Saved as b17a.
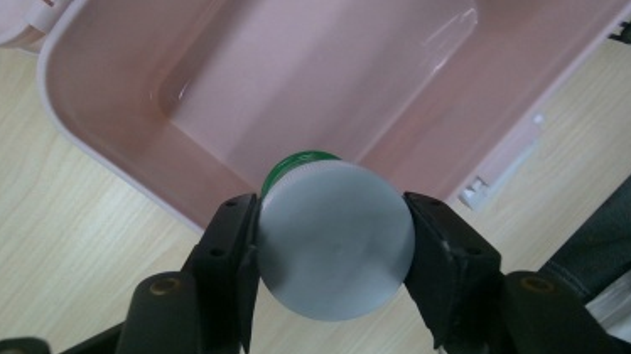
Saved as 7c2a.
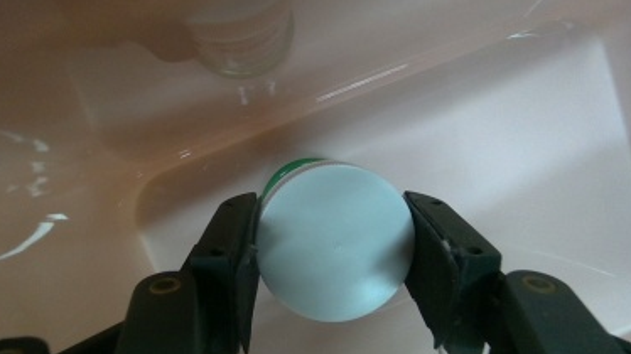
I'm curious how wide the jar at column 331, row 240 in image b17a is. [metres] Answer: 0.040
